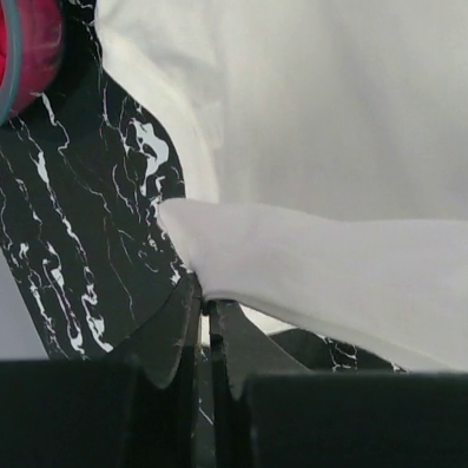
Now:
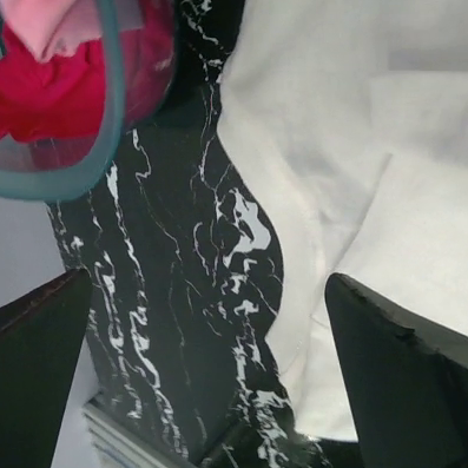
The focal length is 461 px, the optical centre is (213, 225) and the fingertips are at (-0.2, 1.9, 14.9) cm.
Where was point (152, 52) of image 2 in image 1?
[44, 17]
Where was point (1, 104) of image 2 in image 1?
out of view
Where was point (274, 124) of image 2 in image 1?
[135, 35]
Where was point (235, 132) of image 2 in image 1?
[112, 56]
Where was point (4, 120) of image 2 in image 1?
out of view
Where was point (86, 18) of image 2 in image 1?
out of view
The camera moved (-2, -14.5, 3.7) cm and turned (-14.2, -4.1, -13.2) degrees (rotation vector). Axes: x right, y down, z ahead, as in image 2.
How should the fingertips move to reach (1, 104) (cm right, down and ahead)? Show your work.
Match in image 1: out of view, so can't triangulate
Depth by eye ≈ 33.9 cm
Right of the camera ≈ -15.8 cm
Down from the camera ≈ -9.0 cm
From the fingertips = (right, down, depth) − fingertips = (-15.8, -9.0, 33.9) − (-0.2, 1.9, 14.9) = (-15.6, -10.9, 19.0) cm
Between the fingers? no
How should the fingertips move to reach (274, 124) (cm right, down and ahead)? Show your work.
Match in image 1: (135, 35)
Lens distortion: small
Corrected for the turn = (135, 35) rotated by (14.2, 4.1, 13.2) degrees = (225, -126)
Shift in y = -126 − 124 = -250 px
Pixels from centre = -126 − 225 = -351 px
Depth = (focal length × move down − pixels from centre × move ahead) ÷ shift = (461 × (-14.5) − (-351) × 3.7) ÷ (-250) = (-6684.5 − (-1298.7)) ÷ (-250) = -5385.8 ÷ (-250) = 21.5 cm
Right of the camera = (x − centre x) × depth ÷ focal length = (274 − 213) × 21.5 ÷ 461 = 2.8 cm
Down from the camera = (y − centre y) × depth ÷ focal length = (124 − 225) × 21.5 ÷ 461 = -4.7 cm
From the fingertips = (right, down, depth) − fingertips = (2.8, -4.7, 21.5) − (-0.2, 1.9, 14.9) = (3.0, -6.6, 6.6) cm
Between the fingers? no
